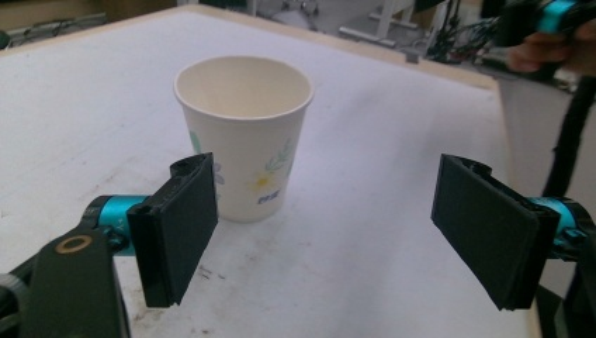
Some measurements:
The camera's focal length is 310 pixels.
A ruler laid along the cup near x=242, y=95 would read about 0.095 m.
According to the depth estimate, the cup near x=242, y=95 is 0.191 m from the camera.
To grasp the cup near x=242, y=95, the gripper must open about 0.059 m.
